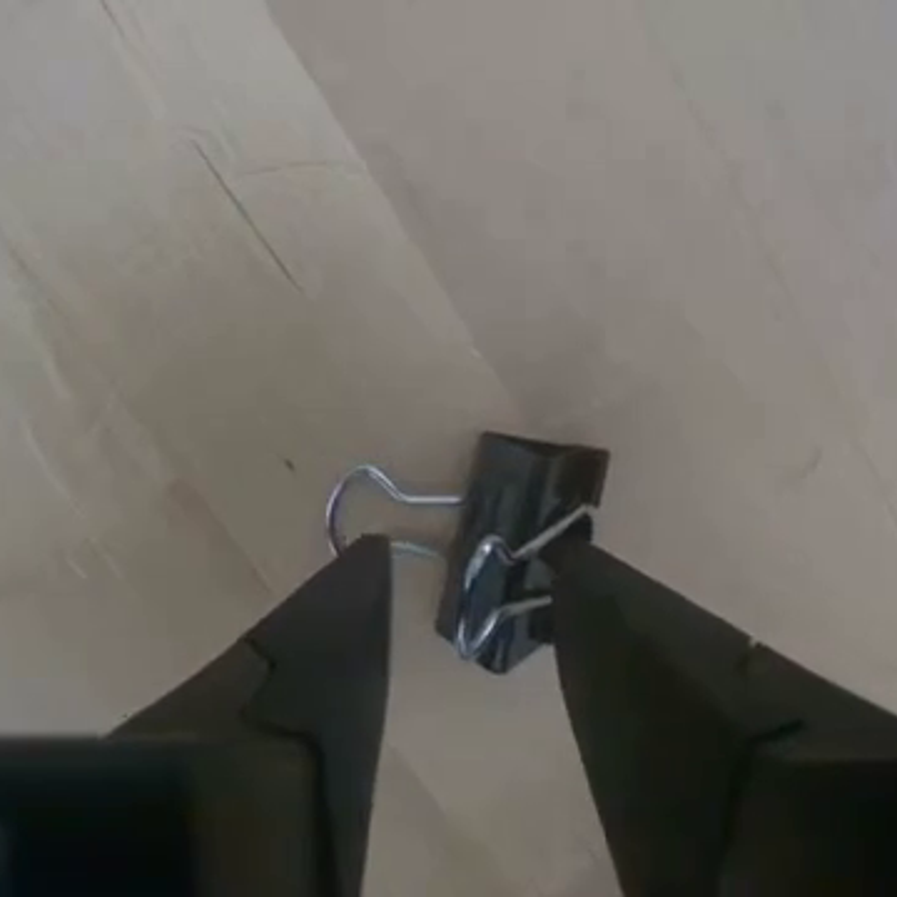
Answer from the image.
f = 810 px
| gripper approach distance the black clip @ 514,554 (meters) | 0.01 |
